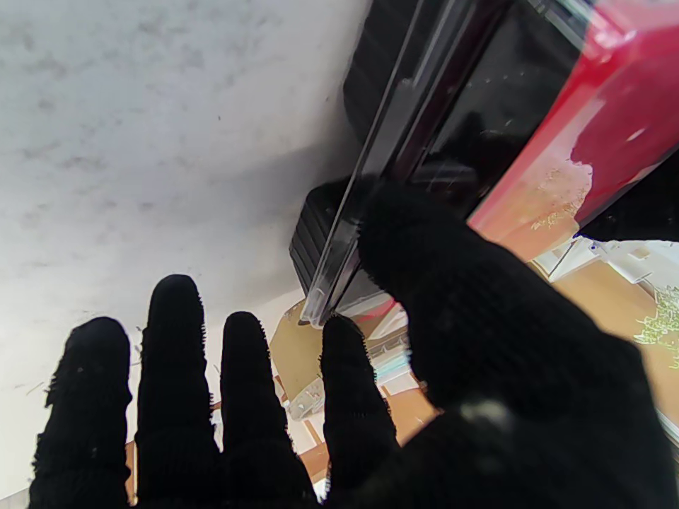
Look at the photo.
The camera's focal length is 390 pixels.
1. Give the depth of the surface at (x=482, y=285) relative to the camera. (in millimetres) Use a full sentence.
From the look of it, the surface at (x=482, y=285) is 61 mm from the camera.
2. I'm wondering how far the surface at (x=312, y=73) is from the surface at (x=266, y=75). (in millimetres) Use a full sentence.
The segment joining the surface at (x=266, y=75) and the surface at (x=312, y=73) has a length of 15 mm.
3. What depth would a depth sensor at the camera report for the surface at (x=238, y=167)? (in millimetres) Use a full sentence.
In camera coordinates, the surface at (x=238, y=167) has a depth of 126 mm.
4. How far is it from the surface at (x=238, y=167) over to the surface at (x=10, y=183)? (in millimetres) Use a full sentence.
The distance of the surface at (x=238, y=167) from the surface at (x=10, y=183) is about 63 mm.
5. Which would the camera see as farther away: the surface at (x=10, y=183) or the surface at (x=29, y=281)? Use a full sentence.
In terms of distance to the camera, between the surface at (x=10, y=183) and the surface at (x=29, y=281) the larger belongs to the surface at (x=29, y=281).
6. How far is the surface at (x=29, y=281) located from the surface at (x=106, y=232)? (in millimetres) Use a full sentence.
The Euclidean distance from the surface at (x=29, y=281) to the surface at (x=106, y=232) measures 30 mm.
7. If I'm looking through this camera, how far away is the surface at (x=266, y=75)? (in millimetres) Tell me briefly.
The depth of the surface at (x=266, y=75) is 104 mm.
